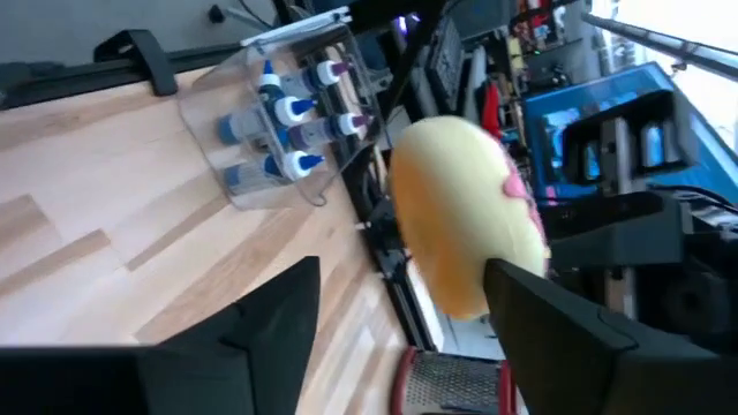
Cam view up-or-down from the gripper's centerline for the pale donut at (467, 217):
up
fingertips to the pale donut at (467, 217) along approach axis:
0.2in
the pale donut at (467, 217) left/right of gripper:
right
